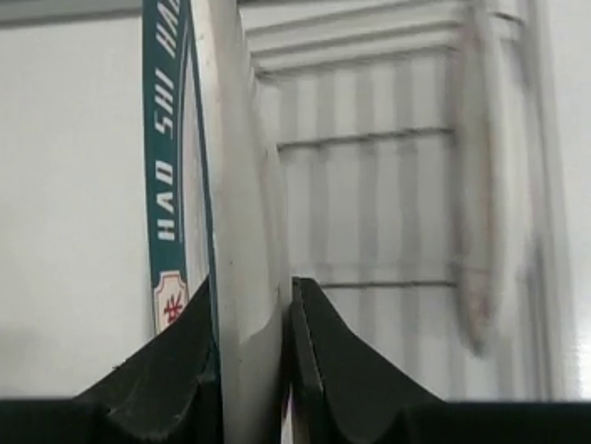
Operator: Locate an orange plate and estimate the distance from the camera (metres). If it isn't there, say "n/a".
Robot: n/a
